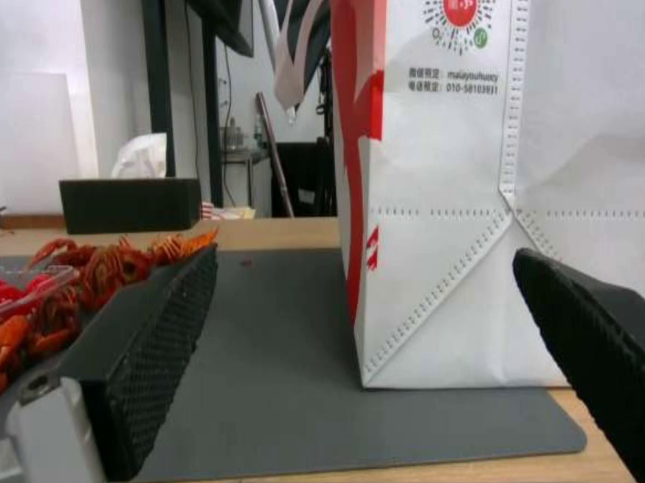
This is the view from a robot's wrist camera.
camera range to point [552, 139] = 21.9 centimeters
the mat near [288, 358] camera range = 29.5 centimeters
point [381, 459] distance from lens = 19.9 centimeters
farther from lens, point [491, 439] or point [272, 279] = point [272, 279]
